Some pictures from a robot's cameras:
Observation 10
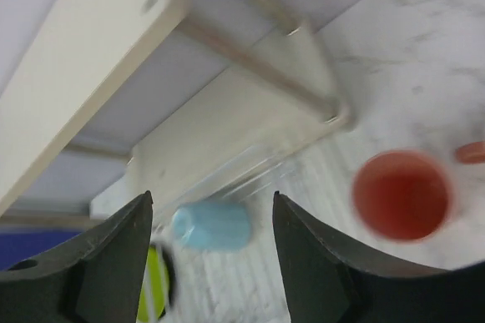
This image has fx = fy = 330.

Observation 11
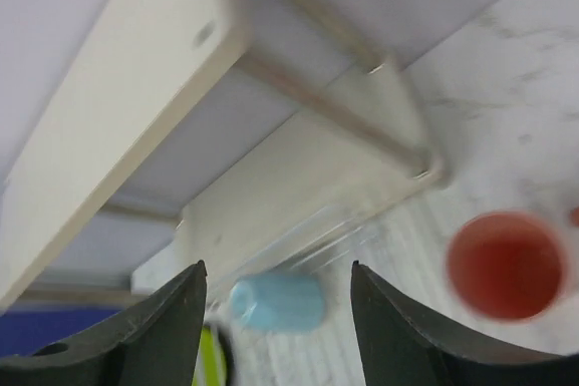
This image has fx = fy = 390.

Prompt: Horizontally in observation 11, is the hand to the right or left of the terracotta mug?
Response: left

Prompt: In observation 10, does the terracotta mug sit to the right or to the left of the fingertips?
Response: right

